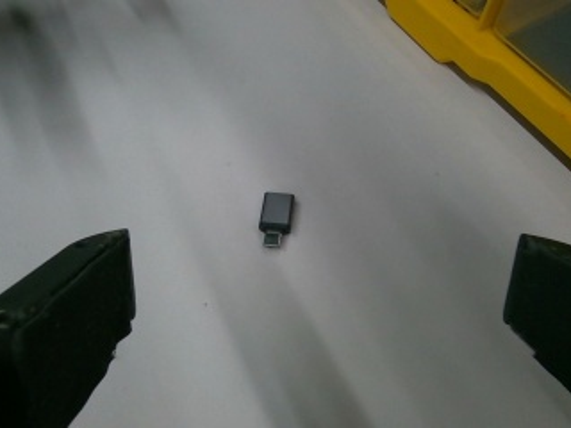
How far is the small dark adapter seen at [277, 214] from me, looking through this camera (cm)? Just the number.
18.0
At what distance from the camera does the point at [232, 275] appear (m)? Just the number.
0.177
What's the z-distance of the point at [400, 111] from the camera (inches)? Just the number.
8.5
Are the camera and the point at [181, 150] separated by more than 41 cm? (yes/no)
no
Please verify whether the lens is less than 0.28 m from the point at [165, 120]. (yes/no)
yes
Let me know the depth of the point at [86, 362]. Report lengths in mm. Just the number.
69
